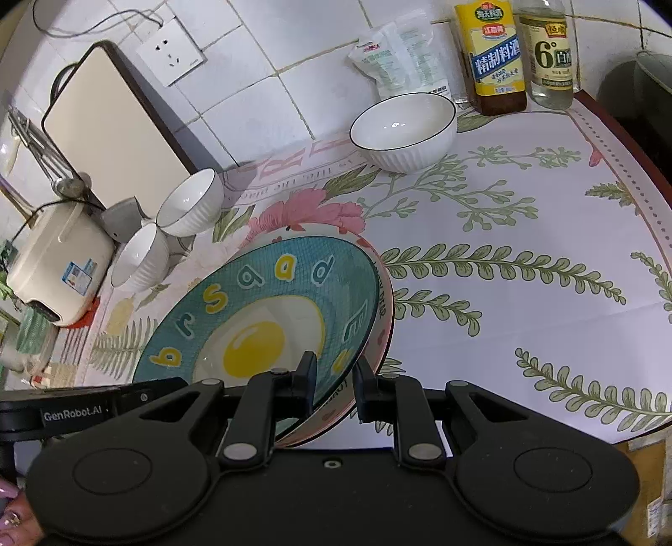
Of point column 291, row 315 and point column 511, row 122, the one farther from the camera is point column 511, row 122.
The z-distance from the camera to the cutting board located at column 113, row 130 is 39.3 centimeters.
The actual distance between the cutting board located at column 113, row 130 and the socket located at column 169, row 52 is close to 17.8 centimeters.
Relative to the camera, point column 175, row 227 sits at a depth of 39.1 centimeters.
Of the two, point column 561, row 147 and point column 394, row 50, the one nearest the camera is point column 561, row 147.
In this photo, of point column 117, row 274 and the socket located at column 169, row 52, the one closer to the camera is the socket located at column 169, row 52.
The Euclidean distance from point column 117, row 274 to point column 248, row 232 measures 24.4 centimeters.
Measured point to point, point column 394, row 50 and point column 175, row 227 are 37.4 centimeters apart.
